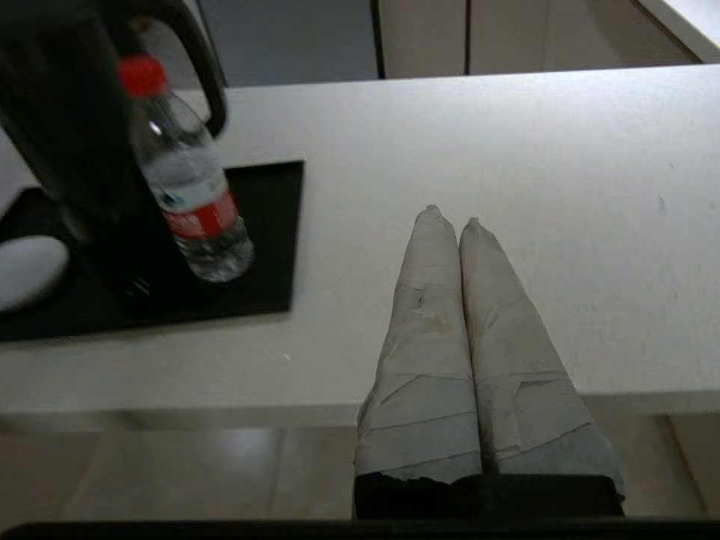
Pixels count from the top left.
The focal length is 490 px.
**Question:** Locate the kettle first; is the bottle on its left or right side in the image?
A: right B: left
**Answer:** A: right

**Question:** Does the bottle measure less than 7.9 cm in width?
A: Yes B: No
**Answer:** A: Yes

**Question:** can you tell me if the bottle is down or up from the kettle in the picture?
A: up B: down
**Answer:** B: down

